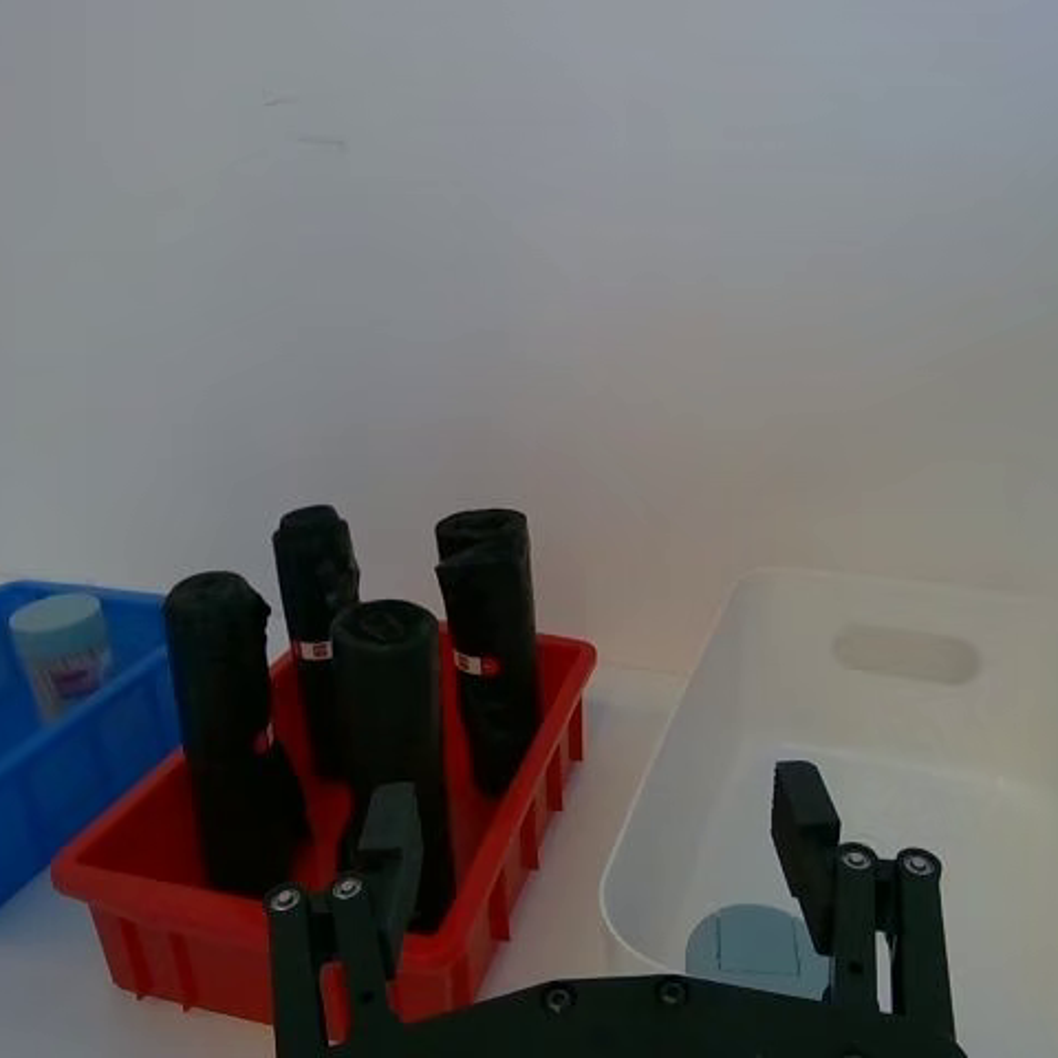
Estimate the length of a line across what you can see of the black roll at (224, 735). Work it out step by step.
Actual size: about 3.6 cm
Endpoints: (184, 743), (269, 728)
Apparent size = sqrt((269 - 184)^2 + (743 - 728)^2) = 86 px
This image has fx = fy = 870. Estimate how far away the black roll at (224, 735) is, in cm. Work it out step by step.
Distance from the camera = focal length * actual size / apparent size = 870 * 3.6 / 86 = 36.4 cm
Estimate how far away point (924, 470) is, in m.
0.518
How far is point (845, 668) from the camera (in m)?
0.503
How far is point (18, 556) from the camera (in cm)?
75.5
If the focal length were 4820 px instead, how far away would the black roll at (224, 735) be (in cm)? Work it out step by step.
Distance from the camera = focal length * actual size / apparent size = 4820 * 3.6 / 86 = 201.8 cm
